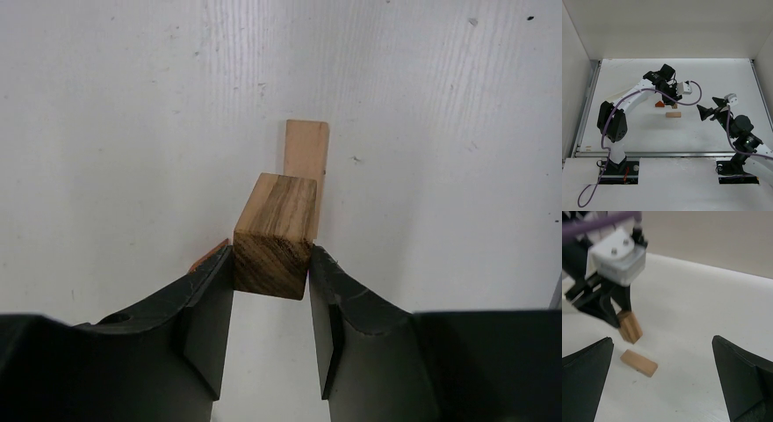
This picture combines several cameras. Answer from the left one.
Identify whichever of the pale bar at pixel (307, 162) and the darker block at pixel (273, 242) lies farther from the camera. the pale bar
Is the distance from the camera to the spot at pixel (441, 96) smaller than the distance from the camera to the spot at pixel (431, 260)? yes
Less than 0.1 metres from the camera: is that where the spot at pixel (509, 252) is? no
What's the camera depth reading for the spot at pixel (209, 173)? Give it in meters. about 0.272 metres
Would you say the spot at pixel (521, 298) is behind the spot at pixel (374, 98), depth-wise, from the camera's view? yes
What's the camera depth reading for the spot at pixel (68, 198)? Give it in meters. about 0.284 metres
